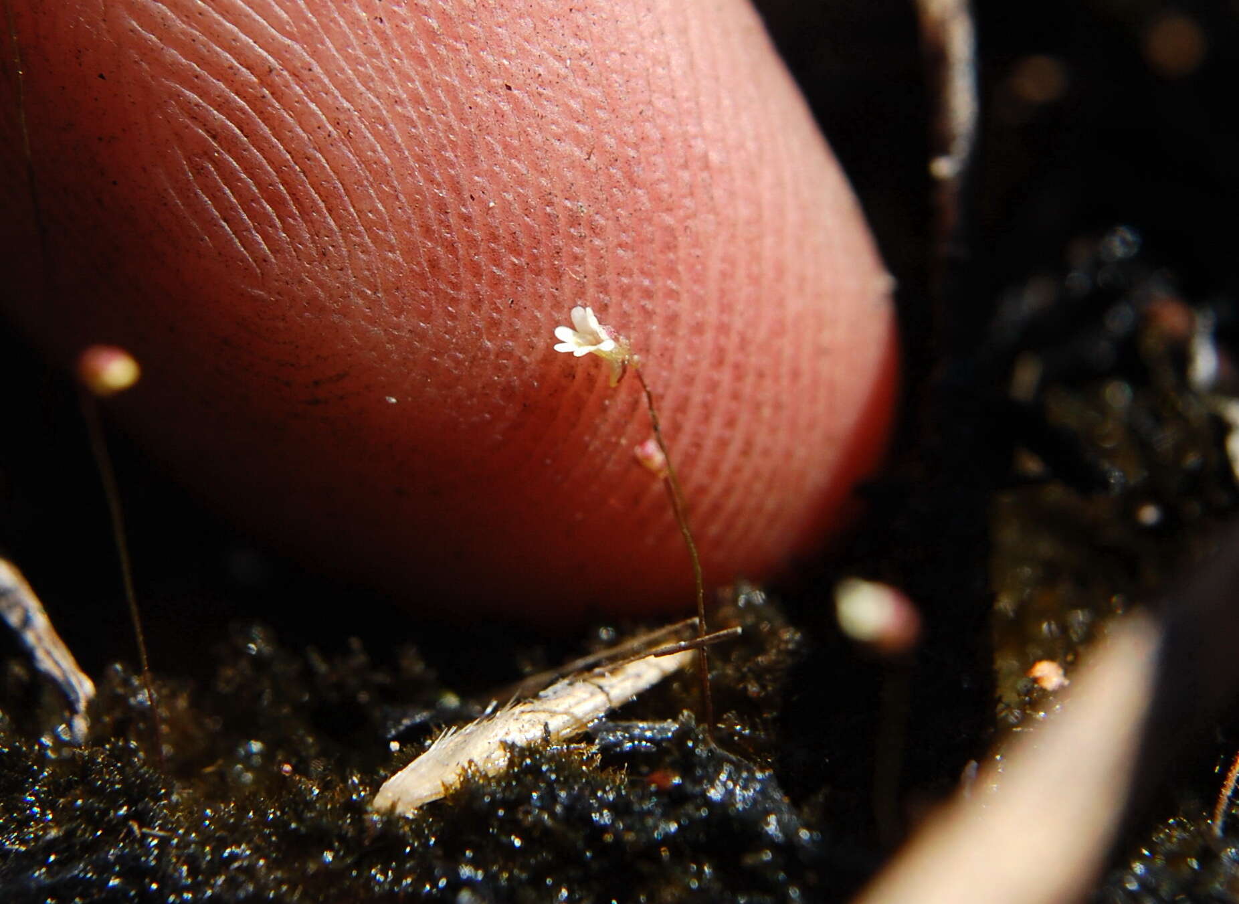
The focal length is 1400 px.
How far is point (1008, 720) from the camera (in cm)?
3.3
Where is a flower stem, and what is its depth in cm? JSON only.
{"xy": [693, 551], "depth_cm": 3.3}
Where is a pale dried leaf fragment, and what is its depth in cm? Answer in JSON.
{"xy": [519, 729], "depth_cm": 3.3}
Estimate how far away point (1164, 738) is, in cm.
3.0
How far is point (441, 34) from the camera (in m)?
0.030
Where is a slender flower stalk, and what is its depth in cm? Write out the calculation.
Position in the image: (619, 363)
Edges: (593, 310), (711, 738)
Size in pixels = √((711 - 593)² + (738 - 310)²) = 444 px
Real size ≈ 1.0 cm
Depth = focal length · real size / size in pixels = 1400 · 1.0 / 444 = 3.2 cm
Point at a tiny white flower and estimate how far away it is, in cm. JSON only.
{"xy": [593, 341], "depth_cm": 3.2}
